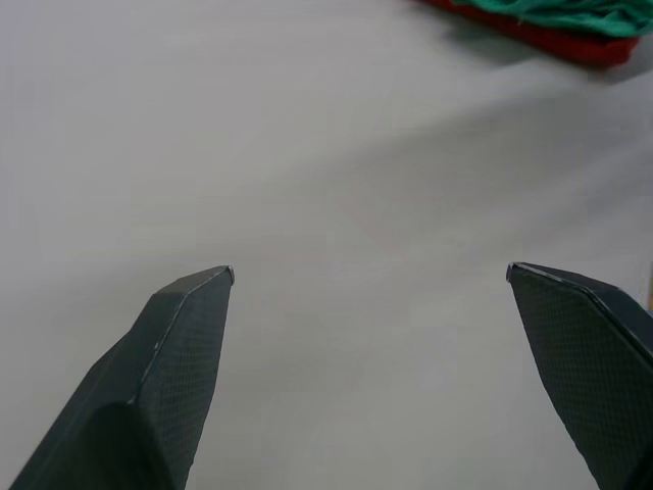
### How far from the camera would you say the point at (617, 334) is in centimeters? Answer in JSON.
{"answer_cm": 6.3}

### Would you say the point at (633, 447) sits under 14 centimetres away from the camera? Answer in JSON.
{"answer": true}

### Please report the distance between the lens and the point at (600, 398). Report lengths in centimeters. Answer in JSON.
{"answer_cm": 6.8}

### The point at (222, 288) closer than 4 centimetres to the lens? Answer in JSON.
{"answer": false}

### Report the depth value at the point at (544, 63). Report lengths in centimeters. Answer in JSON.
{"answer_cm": 32.2}

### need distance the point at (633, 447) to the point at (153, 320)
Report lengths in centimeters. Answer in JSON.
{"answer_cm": 7.8}

